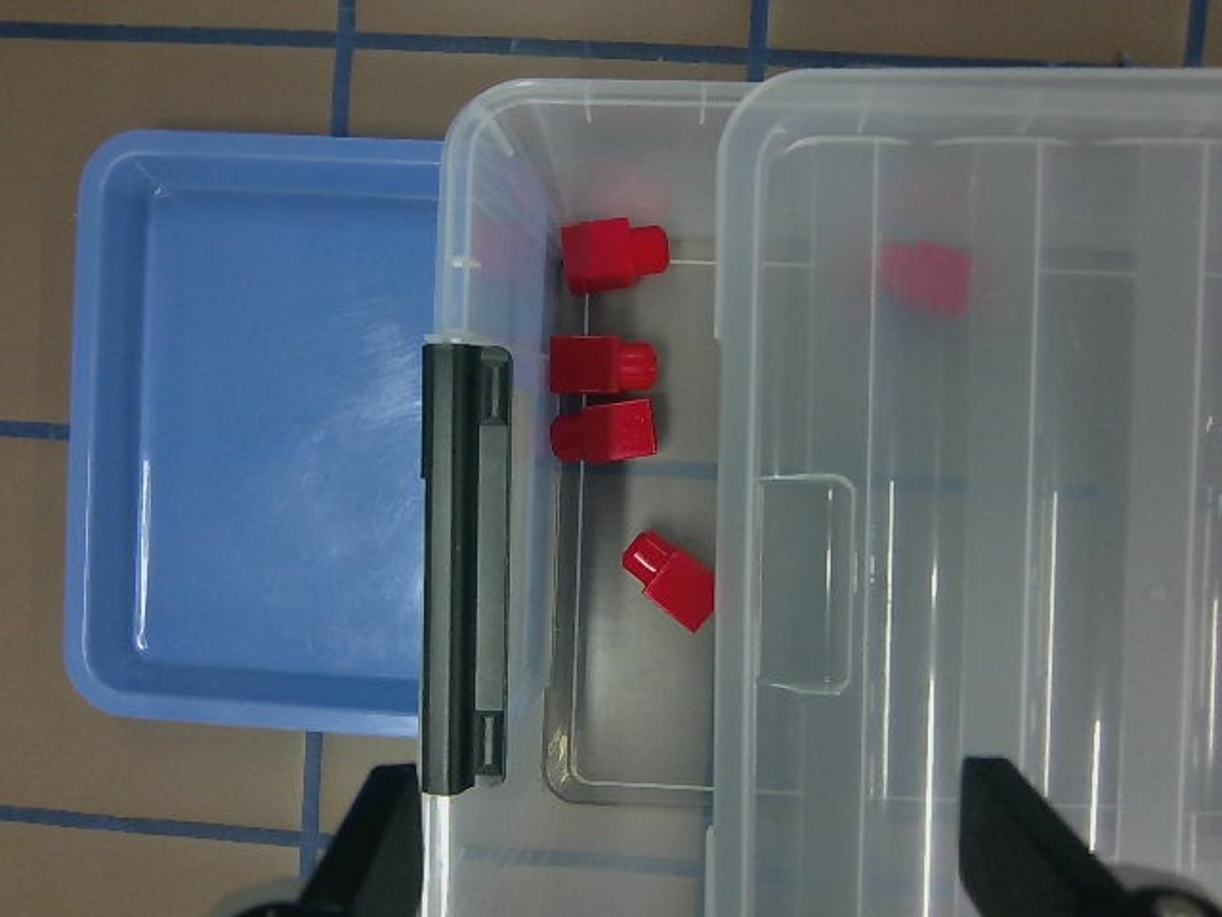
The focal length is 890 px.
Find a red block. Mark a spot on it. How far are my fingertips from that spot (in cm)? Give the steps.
Where the fingertips would meet: pixel (684, 779), depth ≈ 16.0 cm
Red block: pixel (676, 581), depth ≈ 47.6 cm
Ahead = object depth − fingertip depth = 47.6 − 16.0 = 31.6 cm
Right of the fingertips ≈ 2.0 cm
Down from the fingertips ≈ 0.7 cm
Distance = √(ahead² + right² + down²) = √(31.6² + 2.0² + 0.7²) = 31.7 cm
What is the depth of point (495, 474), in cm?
34.5
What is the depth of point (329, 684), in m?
0.518
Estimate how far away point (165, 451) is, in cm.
52.3
